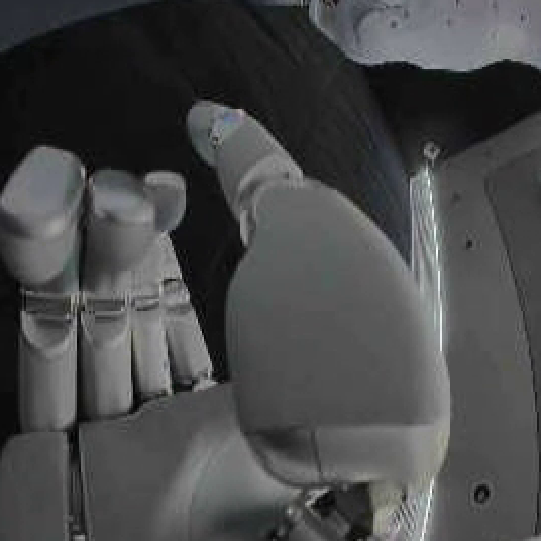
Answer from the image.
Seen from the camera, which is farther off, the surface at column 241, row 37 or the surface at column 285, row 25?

The surface at column 285, row 25

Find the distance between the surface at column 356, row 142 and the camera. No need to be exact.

1.66 m

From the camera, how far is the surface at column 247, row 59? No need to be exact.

0.97 m

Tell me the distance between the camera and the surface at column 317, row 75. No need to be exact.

1.42 m

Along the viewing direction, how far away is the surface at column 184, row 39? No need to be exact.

0.74 m

